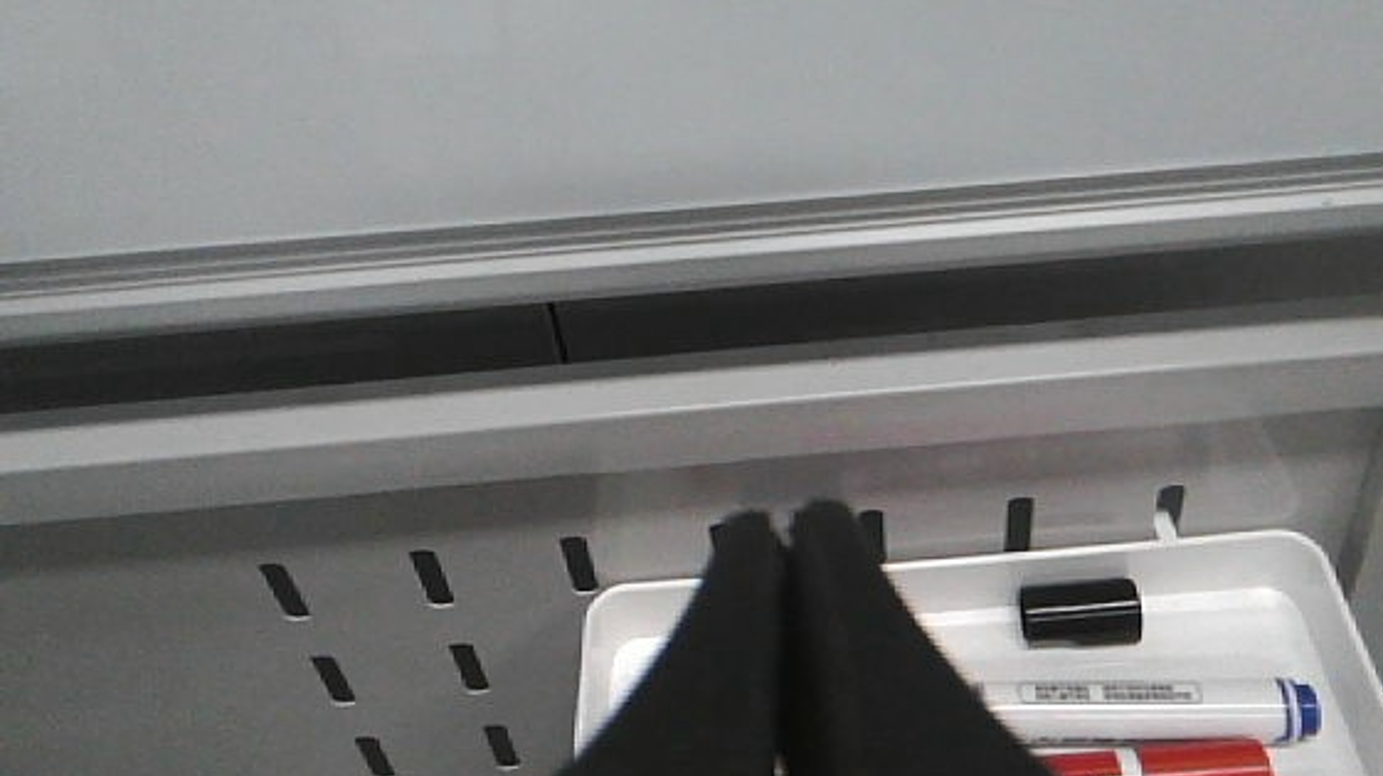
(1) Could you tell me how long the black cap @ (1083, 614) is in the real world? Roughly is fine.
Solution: My estimate is 4 centimeters.
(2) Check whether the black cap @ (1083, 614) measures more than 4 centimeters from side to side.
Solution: no
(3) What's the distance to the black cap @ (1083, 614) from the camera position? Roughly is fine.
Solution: Somewhere near 36 centimeters.
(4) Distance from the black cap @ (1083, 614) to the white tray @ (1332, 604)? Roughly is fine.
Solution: Somewhere around 7 centimeters.
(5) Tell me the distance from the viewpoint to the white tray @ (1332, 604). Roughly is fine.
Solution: The depth is 36 centimeters.
